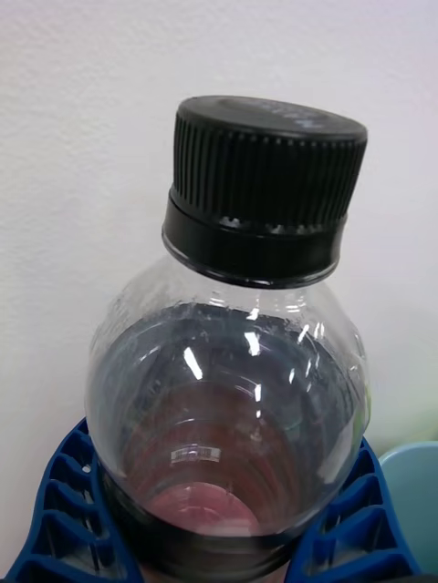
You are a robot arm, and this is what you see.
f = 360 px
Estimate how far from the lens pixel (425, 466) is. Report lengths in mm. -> Around 294 millimetres
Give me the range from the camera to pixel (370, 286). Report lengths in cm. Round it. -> Around 24 centimetres
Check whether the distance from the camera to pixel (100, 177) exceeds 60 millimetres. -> Yep
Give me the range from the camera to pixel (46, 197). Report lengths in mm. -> Around 155 millimetres
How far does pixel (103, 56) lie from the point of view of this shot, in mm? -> Around 139 millimetres
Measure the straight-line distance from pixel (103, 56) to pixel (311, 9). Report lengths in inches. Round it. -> Around 4 inches
